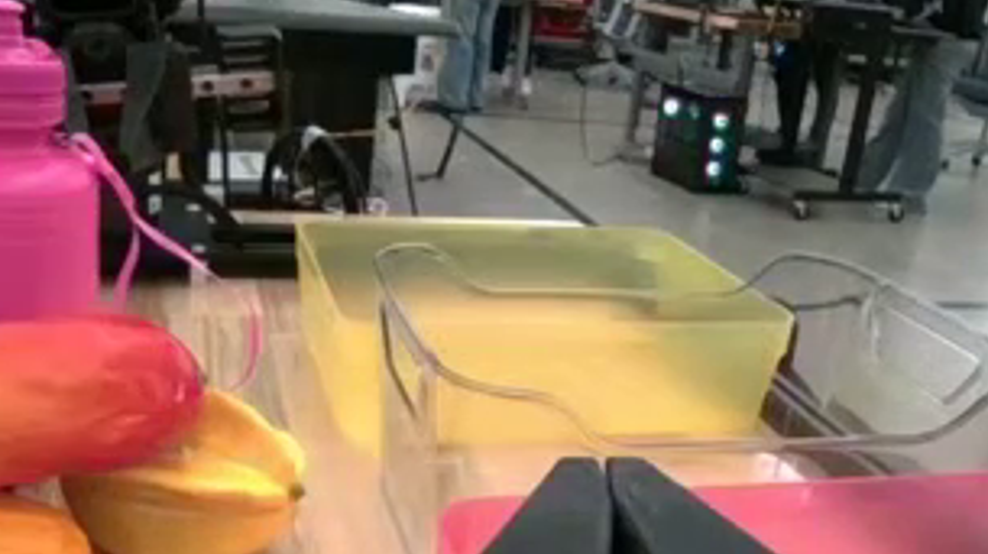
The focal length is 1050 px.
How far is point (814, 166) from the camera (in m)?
5.405
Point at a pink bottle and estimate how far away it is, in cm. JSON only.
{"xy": [1, 186], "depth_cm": 39.6}
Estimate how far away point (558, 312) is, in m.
0.546
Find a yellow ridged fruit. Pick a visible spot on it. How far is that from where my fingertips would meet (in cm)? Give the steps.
Where the fingertips would meet: pixel (604, 496), depth: about 10.9 cm
Yellow ridged fruit: pixel (183, 513), depth: about 37.9 cm
Ahead = object depth - fingertip depth = 37.9 - 10.9 = 27.0 cm
Right of the fingertips: about -12.6 cm
Down from the fingertips: about 5.2 cm
Straight-line distance = sqrt(ahead^2 + right^2 + down^2) = sqrt(27.0^2 + (-12.6)^2 + 5.2^2) = 30.2 cm
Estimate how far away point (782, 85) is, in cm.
528.3
